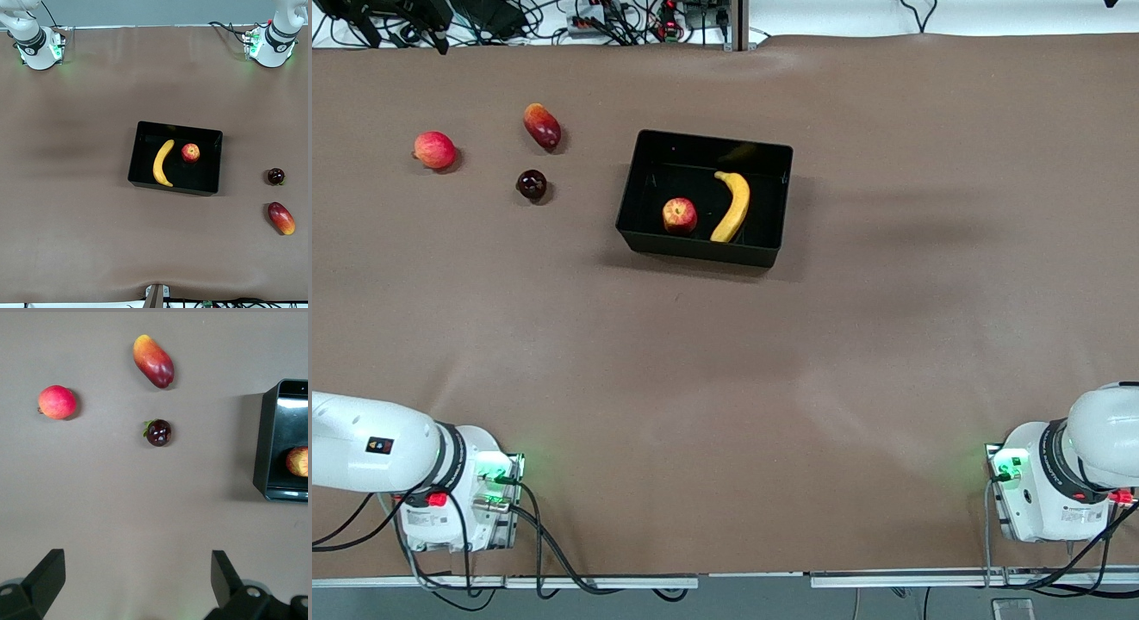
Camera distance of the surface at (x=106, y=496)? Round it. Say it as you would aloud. Sixty-three centimetres
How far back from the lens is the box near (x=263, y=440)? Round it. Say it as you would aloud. Fifty-four centimetres
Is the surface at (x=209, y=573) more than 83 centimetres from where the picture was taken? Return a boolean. False
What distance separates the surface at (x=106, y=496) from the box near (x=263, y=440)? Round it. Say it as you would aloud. Thirty-nine centimetres
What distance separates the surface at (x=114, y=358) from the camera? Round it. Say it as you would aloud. Fifty-eight centimetres
